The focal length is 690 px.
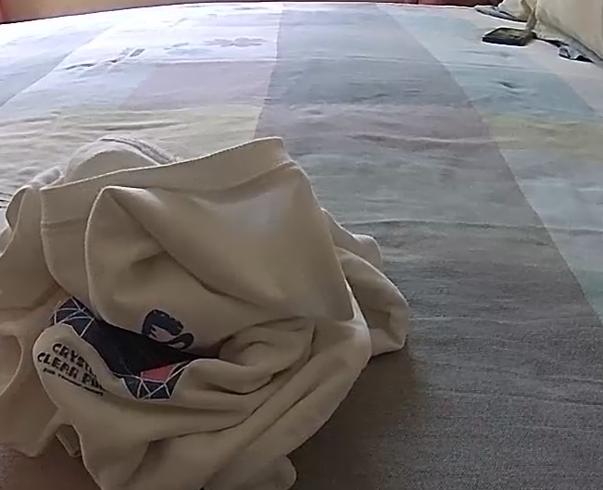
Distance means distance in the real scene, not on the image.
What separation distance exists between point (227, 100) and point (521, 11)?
1.049 metres

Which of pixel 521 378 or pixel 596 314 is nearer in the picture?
pixel 521 378

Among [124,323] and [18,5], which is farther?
[18,5]

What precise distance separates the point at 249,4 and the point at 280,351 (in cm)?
150.5

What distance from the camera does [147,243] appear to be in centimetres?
28.8

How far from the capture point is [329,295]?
0.976ft

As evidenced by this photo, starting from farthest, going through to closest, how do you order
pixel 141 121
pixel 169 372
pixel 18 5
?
pixel 18 5 > pixel 141 121 > pixel 169 372

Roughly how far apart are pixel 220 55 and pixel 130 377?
2.722ft

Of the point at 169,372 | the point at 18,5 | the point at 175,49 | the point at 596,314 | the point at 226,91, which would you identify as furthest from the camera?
the point at 18,5

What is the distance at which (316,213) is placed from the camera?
302mm

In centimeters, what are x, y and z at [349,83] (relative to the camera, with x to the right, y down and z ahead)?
(6.0, -20.7, 86.6)

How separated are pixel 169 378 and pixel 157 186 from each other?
84mm

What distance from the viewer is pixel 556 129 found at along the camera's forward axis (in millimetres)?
742

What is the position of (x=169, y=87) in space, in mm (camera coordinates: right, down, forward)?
(-167, -206, 865)

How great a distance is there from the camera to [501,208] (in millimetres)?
548

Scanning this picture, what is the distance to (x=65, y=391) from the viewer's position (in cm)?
27.4

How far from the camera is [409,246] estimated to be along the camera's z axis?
0.486 metres

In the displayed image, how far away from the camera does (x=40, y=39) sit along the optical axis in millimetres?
1304

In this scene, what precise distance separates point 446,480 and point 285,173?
157mm

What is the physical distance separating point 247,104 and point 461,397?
1.715 feet

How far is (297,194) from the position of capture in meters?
0.303

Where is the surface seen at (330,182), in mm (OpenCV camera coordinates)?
(24, -54, 587)

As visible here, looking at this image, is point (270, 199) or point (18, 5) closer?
point (270, 199)
